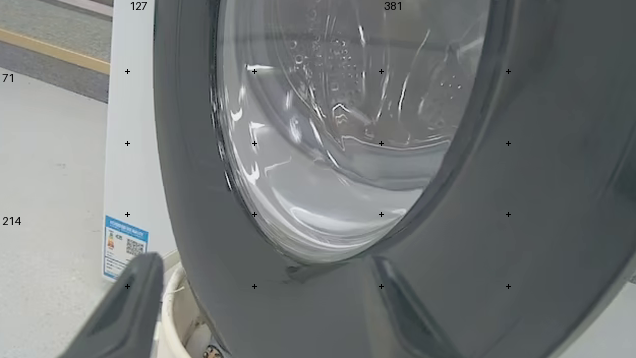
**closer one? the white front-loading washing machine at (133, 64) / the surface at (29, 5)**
white front-loading washing machine at (133, 64)

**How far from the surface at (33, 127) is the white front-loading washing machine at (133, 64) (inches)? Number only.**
27.0

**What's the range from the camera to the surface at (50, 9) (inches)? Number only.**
54.5

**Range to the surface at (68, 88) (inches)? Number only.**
51.3

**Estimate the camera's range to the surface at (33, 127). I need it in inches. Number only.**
42.4

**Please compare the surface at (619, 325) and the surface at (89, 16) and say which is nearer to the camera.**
surface at (619, 325)

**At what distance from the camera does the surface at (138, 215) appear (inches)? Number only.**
24.9

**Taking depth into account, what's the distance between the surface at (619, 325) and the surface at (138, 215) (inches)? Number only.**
38.4

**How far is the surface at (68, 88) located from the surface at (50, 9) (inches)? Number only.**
10.6

